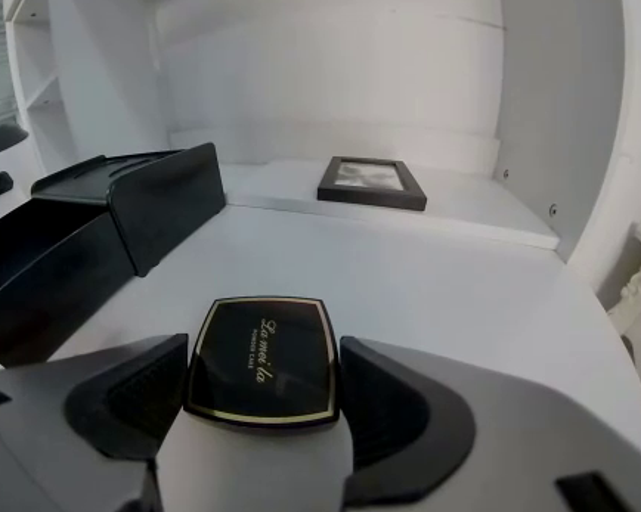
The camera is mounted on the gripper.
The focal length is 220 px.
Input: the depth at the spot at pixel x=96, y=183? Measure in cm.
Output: Maybe 14.2 centimetres.
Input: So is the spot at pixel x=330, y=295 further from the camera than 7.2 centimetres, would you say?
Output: yes
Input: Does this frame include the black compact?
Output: yes
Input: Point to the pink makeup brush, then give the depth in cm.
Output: I can't spot any pink makeup brush.
